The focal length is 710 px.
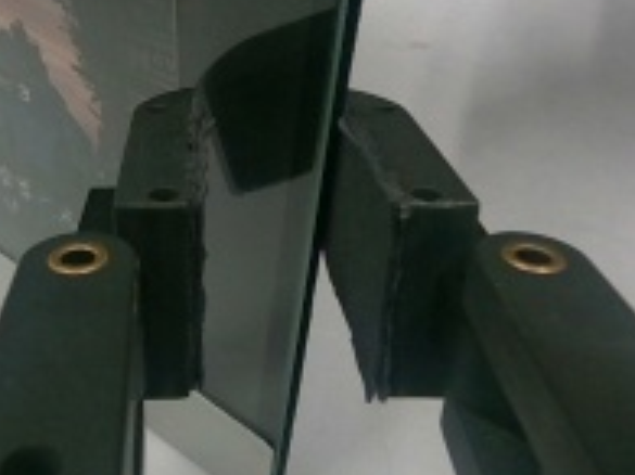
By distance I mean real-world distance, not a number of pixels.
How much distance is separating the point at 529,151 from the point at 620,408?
0.592ft

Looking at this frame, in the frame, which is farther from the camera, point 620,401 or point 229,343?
point 229,343

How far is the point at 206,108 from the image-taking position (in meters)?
0.099

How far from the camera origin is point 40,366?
58 millimetres

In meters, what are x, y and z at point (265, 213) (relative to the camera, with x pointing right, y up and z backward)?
(-0.008, 0.004, -0.103)

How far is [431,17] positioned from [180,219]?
0.220m

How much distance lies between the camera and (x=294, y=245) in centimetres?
10.3

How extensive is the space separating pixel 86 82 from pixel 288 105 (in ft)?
0.132

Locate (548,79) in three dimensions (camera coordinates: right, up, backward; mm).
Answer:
(77, 54, -250)

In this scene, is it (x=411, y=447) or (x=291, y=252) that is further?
(x=411, y=447)

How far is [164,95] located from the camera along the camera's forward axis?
99 millimetres

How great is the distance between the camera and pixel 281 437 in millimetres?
139

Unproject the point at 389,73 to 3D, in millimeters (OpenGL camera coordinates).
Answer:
(25, 59, -254)

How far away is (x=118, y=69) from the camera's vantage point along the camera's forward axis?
0.343ft

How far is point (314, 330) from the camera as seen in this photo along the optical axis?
19.3 centimetres

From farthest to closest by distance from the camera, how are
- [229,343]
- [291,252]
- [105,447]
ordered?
[229,343]
[291,252]
[105,447]

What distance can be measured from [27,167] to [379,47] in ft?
0.513

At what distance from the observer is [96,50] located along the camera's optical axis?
0.343 ft

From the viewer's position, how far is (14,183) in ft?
0.501

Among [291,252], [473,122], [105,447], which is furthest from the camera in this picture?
[473,122]

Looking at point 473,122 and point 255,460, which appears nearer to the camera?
point 255,460

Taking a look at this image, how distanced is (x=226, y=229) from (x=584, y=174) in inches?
5.86

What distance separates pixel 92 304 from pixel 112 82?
5.2 cm
